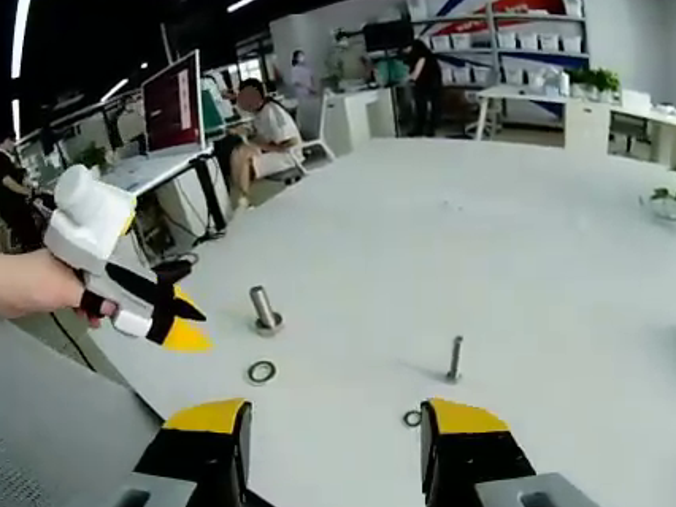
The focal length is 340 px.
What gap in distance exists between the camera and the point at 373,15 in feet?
16.61

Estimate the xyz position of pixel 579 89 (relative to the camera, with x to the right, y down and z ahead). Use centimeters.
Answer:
(240.8, -161.4, 237.5)

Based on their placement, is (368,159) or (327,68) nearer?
(368,159)

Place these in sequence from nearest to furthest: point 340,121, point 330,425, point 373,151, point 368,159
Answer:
1. point 330,425
2. point 368,159
3. point 373,151
4. point 340,121

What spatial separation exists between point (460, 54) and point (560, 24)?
1925 millimetres

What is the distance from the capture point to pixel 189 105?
68.7 cm

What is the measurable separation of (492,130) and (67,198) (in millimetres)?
4910

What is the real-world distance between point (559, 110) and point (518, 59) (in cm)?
104.5

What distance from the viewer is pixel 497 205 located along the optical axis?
624 mm

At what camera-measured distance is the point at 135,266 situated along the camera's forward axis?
297mm

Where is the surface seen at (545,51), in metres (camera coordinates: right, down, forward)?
(3.294, -3.166, 3.815)

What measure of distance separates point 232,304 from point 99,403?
9.69 inches

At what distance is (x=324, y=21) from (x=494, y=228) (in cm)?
670.0

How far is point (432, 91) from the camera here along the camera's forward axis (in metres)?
4.12

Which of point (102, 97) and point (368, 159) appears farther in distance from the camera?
point (102, 97)

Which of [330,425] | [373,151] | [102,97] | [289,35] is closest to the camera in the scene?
[330,425]

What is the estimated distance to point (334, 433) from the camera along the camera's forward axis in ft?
0.91

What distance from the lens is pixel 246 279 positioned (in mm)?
538

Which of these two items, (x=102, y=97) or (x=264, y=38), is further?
(x=264, y=38)

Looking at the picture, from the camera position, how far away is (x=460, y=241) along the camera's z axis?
52.9 cm

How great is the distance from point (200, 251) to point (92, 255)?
46.6 cm

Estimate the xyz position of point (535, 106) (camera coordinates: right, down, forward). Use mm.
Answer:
(3168, -2328, 4308)

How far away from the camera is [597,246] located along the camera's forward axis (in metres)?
0.44
